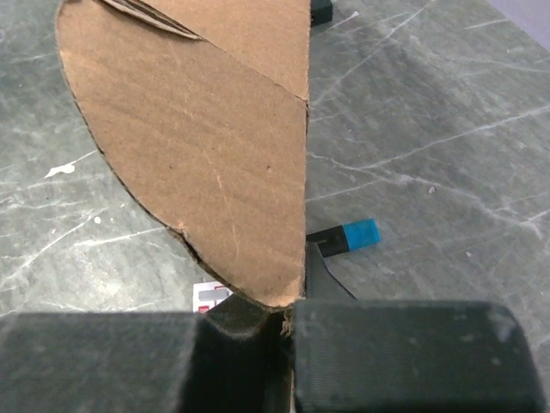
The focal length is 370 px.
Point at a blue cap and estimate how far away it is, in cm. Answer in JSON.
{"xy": [360, 231], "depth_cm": 36.7}
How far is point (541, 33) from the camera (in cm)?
47.6
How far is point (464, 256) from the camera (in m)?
0.37
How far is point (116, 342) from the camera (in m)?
0.03
